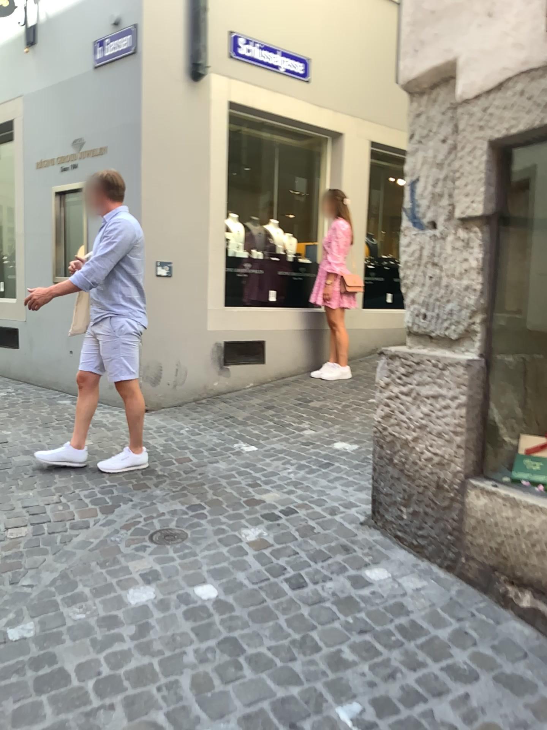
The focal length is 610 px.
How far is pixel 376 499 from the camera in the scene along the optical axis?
2.82 metres

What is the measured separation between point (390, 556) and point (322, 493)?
2.32ft

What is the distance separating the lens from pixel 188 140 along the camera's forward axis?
16.4ft

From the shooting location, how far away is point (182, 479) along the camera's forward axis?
3.47 m

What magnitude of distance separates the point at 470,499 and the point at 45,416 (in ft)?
11.4

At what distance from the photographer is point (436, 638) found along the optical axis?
2.04m

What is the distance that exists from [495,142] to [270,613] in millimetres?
1877

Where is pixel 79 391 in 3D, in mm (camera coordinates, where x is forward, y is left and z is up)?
(3576, 1150, -164)

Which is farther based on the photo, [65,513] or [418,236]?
[65,513]

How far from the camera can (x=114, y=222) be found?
3.31 metres

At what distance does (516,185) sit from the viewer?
2.30m

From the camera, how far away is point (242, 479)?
11.3 ft

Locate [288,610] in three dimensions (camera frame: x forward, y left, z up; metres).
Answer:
(2.17, -0.05, -0.89)

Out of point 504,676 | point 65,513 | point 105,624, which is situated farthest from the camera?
point 65,513

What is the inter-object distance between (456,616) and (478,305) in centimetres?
115

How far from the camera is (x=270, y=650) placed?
1.96 meters

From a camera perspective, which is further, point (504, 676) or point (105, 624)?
point (105, 624)

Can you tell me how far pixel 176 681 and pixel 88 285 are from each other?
2187mm

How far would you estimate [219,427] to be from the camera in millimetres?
4461

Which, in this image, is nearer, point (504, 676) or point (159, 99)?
point (504, 676)

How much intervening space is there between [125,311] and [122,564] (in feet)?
4.76

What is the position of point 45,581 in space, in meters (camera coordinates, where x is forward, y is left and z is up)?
(2.37, 0.90, -0.85)

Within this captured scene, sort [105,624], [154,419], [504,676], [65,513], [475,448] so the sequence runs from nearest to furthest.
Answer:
[504,676] < [105,624] < [475,448] < [65,513] < [154,419]
